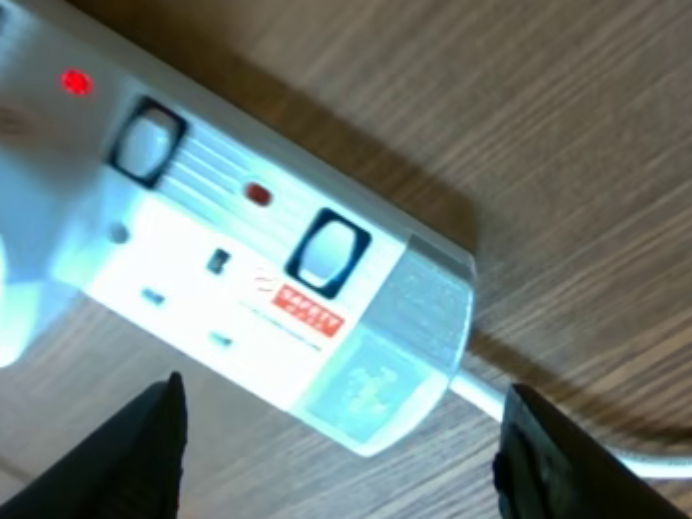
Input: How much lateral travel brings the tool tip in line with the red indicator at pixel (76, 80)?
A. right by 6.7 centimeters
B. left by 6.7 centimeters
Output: B
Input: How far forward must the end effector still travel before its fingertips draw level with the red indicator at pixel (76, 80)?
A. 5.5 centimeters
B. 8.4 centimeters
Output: B
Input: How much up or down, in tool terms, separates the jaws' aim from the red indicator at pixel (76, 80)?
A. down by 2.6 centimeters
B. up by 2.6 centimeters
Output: B
